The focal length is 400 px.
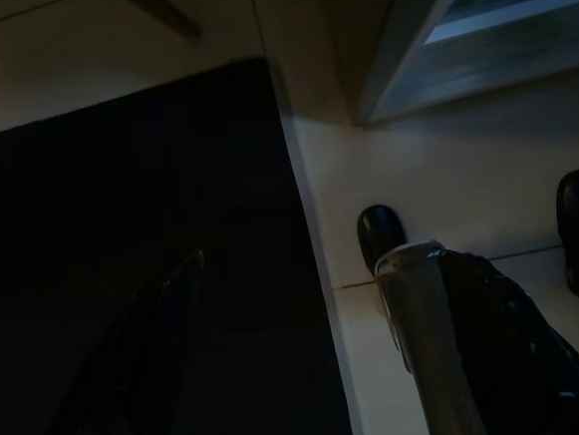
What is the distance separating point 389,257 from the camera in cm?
34.6

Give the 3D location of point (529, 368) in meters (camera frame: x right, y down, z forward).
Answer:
(0.042, 0.026, 0.069)

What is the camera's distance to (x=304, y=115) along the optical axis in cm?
59.0

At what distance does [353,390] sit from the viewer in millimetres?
609

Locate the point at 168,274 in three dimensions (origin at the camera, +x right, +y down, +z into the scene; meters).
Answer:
(-0.026, 0.012, 0.087)

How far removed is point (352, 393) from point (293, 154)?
37.6 centimetres

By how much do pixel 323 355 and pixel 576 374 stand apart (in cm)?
57.3

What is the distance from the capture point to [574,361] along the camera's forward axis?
0.219ft

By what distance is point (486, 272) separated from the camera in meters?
0.089

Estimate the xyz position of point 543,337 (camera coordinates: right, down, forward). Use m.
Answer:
(0.046, 0.022, 0.071)

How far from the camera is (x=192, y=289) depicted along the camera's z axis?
0.101 metres

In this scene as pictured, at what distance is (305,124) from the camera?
59.1 cm

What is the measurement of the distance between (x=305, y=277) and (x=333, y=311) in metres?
0.067

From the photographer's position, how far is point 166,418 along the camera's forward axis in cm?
7.8

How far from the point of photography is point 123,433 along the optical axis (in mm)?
68
